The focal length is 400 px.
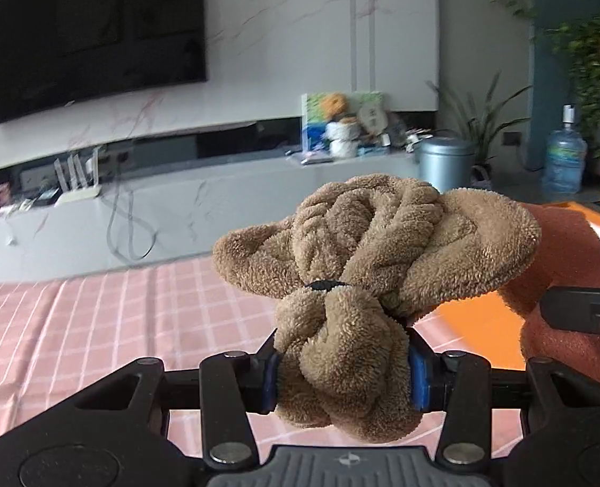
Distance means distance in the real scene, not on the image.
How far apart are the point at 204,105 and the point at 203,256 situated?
65.3 cm

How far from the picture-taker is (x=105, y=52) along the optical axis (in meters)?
1.335

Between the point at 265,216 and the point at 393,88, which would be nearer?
the point at 265,216

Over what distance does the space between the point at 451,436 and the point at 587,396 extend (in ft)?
0.118

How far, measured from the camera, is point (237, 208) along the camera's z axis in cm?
158.8

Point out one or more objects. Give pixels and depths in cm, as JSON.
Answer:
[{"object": "sponge", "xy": [565, 271], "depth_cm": 15.7}, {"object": "orange box", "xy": [485, 330], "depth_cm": 33.8}, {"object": "table", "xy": [55, 330], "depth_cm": 45.2}]

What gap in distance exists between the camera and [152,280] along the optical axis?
57.0 cm

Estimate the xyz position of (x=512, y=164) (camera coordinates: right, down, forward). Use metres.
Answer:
(1.327, -0.505, 2.208)

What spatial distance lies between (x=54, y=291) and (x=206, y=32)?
127.3 cm

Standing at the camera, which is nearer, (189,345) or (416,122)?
(189,345)

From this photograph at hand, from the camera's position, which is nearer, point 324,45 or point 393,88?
point 324,45

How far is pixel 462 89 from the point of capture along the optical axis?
1927 mm

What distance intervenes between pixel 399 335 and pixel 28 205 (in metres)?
1.781

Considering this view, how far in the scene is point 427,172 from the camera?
1.610 meters

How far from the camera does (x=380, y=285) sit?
12.7 cm

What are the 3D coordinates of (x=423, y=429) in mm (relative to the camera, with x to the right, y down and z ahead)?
(99, 155, 290)

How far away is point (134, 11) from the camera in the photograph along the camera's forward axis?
1.300 m

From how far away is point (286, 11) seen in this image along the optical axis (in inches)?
61.32
